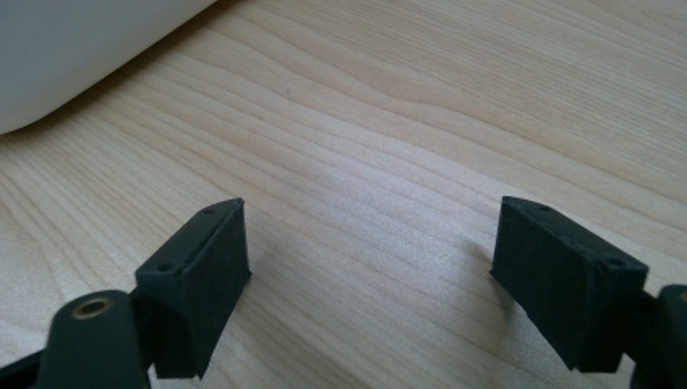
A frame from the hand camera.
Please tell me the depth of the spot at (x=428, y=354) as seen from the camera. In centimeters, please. 9.8
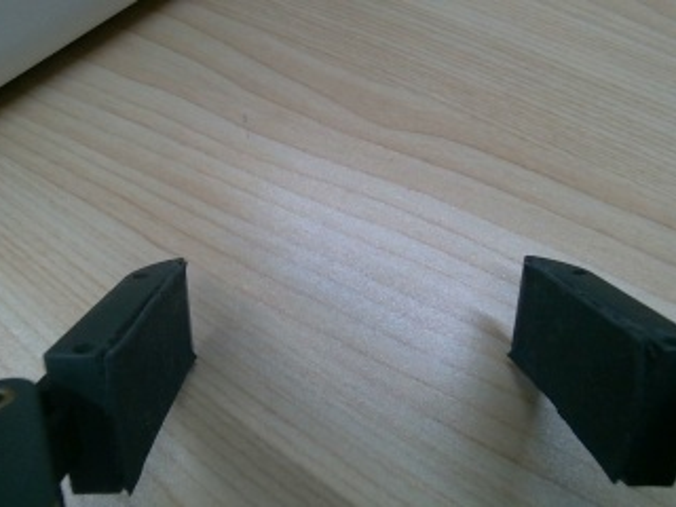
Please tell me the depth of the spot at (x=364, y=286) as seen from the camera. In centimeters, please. 11.9
